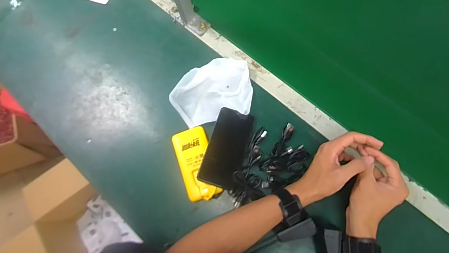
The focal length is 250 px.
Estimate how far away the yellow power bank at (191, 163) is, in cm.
51.6
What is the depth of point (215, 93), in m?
0.521
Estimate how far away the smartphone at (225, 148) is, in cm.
51.1
